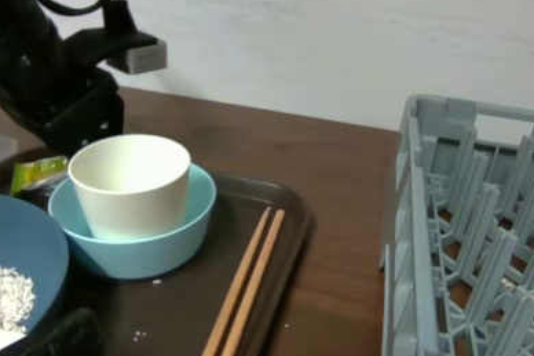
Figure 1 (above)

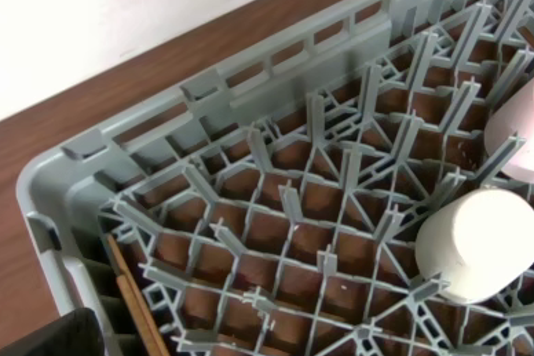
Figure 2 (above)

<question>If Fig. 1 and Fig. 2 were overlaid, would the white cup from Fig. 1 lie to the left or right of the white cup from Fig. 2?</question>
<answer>left</answer>
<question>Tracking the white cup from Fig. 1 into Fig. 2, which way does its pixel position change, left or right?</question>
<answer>right</answer>
